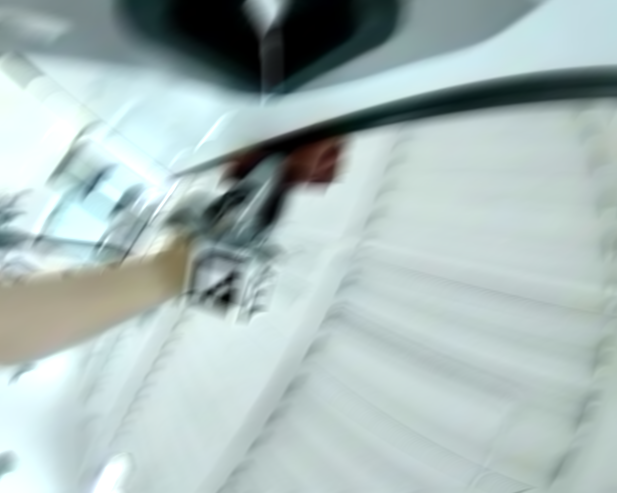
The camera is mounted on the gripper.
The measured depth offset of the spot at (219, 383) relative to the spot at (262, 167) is 1.34 m.
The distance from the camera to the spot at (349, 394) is 1.14 m.
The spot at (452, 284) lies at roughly 1.09 m from the camera.
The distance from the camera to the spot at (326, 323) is 1.40 m.
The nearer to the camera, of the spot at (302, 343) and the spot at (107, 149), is the spot at (302, 343).
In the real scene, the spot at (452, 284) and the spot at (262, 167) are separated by 1.19 m, point to point.
